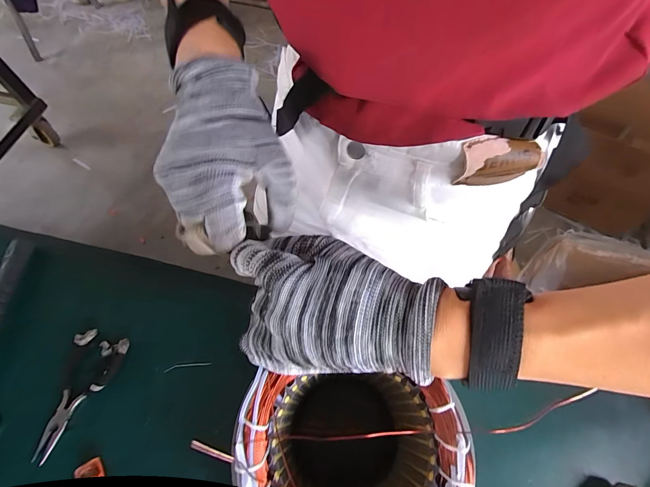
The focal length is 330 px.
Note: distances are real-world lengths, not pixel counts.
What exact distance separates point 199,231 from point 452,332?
15.6 centimetres

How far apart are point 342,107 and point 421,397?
0.732 feet

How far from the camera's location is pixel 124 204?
1267 mm

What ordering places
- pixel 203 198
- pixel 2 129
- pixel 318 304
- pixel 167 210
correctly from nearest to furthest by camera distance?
pixel 318 304 < pixel 203 198 < pixel 167 210 < pixel 2 129

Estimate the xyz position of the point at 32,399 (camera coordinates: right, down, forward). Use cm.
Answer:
(-30.6, 16.3, 34.8)

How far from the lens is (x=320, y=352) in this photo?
185 mm

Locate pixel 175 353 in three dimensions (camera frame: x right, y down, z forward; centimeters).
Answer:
(-17.0, 12.5, 37.8)

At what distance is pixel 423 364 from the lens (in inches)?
6.80

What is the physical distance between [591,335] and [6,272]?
549mm

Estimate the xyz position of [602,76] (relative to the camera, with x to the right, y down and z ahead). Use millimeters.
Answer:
(186, -112, 224)

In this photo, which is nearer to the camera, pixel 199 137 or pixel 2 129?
pixel 199 137

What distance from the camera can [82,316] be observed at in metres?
0.395

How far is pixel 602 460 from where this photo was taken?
1.104 ft

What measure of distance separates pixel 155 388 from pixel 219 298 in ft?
0.379

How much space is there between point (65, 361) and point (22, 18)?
82.34 inches

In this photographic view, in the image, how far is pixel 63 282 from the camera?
0.411m

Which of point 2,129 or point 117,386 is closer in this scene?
point 117,386

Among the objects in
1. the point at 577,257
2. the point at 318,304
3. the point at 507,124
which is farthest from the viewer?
the point at 577,257

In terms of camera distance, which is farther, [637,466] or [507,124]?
[637,466]

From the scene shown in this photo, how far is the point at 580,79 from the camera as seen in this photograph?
0.221 meters

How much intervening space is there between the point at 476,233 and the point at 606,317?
23.5 cm

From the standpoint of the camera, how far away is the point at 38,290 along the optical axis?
1.310ft

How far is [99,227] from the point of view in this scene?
1163mm
